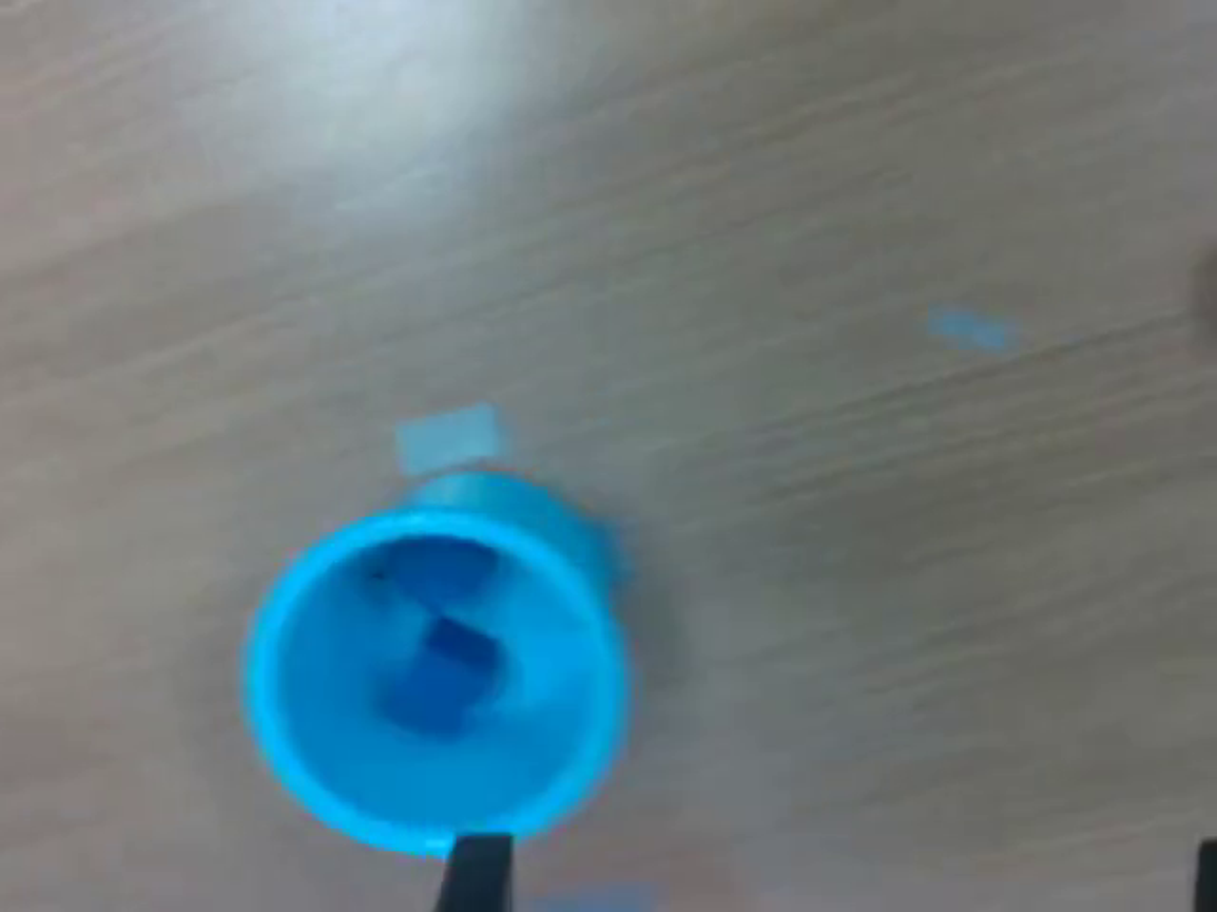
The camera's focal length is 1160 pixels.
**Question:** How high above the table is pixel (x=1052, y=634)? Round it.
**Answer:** Its height is 0 inches.

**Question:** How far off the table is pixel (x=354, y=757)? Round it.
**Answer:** Its height is 2 inches.

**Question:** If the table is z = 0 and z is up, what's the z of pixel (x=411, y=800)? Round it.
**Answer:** It's 2 inches up.

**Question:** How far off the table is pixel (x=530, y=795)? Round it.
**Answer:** Its height is 3 inches.

